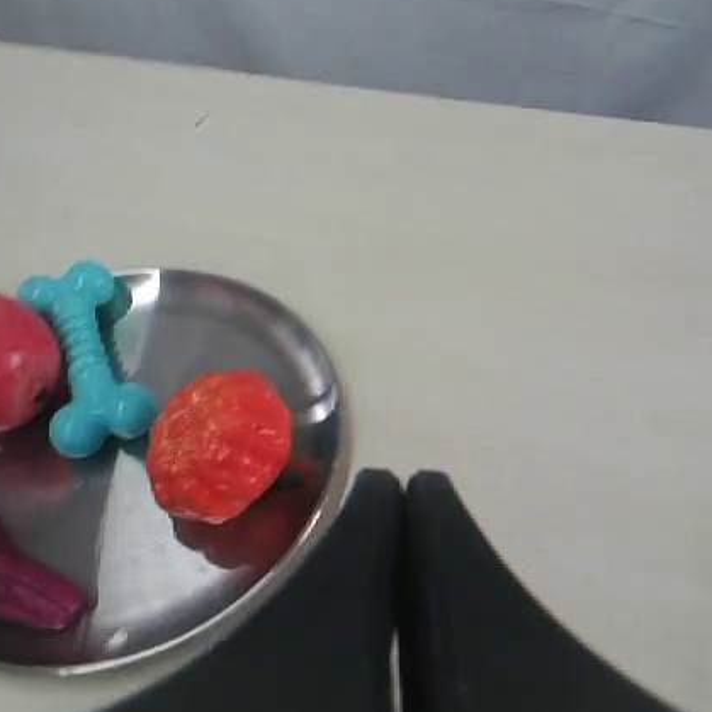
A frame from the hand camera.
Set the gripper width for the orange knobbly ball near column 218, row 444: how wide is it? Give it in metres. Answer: Something like 0.081 metres.
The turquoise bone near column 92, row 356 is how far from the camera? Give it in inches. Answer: Its depth is about 19.6 inches.
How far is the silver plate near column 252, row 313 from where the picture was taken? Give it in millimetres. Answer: I'd say 531 millimetres.
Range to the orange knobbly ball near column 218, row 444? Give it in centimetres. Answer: Roughly 41.2 centimetres from the viewpoint.
